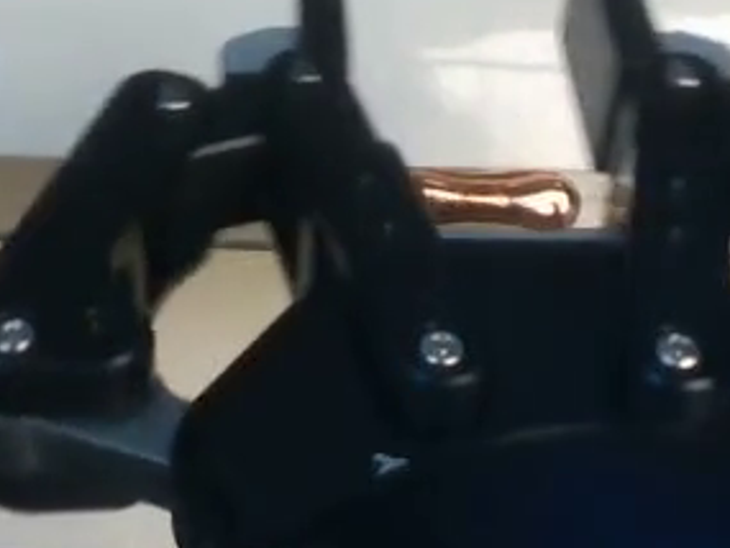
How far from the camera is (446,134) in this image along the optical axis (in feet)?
1.117

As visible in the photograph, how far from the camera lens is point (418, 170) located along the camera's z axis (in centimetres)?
33.7

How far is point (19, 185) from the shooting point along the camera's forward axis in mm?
338

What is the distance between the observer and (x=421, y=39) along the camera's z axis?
0.345 meters

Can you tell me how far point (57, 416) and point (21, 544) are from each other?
310 mm

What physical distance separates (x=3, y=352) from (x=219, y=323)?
17.66 inches

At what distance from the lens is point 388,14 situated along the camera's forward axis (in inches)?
13.59

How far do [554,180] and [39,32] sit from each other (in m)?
0.116

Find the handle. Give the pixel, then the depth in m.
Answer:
(495, 201), 0.337 m

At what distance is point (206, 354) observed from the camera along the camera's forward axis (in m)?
0.609

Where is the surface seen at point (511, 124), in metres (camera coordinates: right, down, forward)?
(0.032, -0.033, 0.343)

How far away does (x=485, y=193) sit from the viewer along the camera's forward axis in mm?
337

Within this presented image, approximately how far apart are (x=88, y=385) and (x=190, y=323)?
447 mm

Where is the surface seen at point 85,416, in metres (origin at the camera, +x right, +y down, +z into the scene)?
(-0.030, 0.015, 0.164)

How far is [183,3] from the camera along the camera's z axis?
33.9cm
